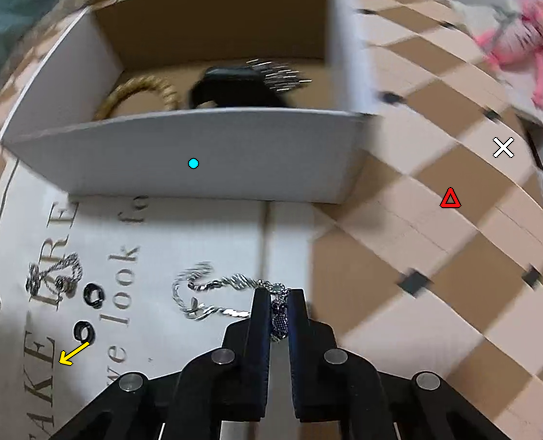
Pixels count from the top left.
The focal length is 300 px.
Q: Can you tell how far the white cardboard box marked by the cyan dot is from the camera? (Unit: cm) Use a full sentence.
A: The camera is separated from the white cardboard box marked by the cyan dot by 12.2 centimeters.
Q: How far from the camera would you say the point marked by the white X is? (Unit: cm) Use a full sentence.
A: Measured from the camera, the point marked by the white X is 15.7 centimeters away.
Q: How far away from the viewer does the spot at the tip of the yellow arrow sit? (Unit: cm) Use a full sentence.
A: Along the camera's viewing axis, the spot at the tip of the yellow arrow is 13.0 centimeters out.
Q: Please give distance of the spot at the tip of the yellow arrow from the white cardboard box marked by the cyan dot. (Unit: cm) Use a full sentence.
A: Going straight from the spot at the tip of the yellow arrow to the white cardboard box marked by the cyan dot covers 14.2 centimeters.
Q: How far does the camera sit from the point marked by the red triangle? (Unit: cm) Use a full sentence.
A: From where the picture was taken, the point marked by the red triangle is about 14.8 centimeters away.
